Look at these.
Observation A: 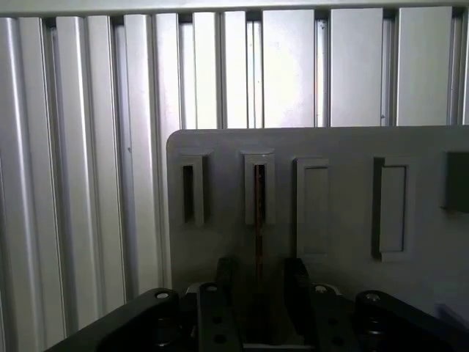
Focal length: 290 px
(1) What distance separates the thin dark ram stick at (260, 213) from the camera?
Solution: around 15.9 centimeters
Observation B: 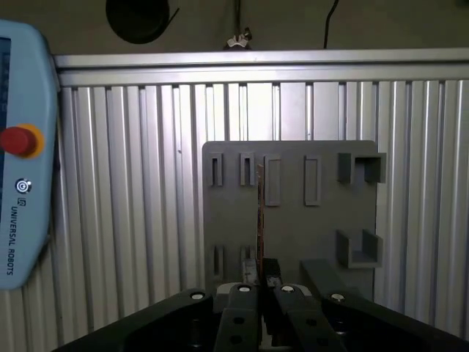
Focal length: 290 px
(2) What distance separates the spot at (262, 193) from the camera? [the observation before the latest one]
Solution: around 15.5 centimeters
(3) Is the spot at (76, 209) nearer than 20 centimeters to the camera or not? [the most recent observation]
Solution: no
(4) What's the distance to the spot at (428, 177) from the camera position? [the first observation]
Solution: around 16.4 centimeters
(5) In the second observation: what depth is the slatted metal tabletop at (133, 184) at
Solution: around 34.8 centimeters
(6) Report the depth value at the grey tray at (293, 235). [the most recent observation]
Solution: around 34.8 centimeters
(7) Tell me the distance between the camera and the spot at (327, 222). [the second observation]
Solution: around 34.7 centimeters
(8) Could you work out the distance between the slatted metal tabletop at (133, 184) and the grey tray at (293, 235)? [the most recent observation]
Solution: around 20.2 centimeters
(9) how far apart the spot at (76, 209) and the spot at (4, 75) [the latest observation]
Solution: around 16.3 centimeters
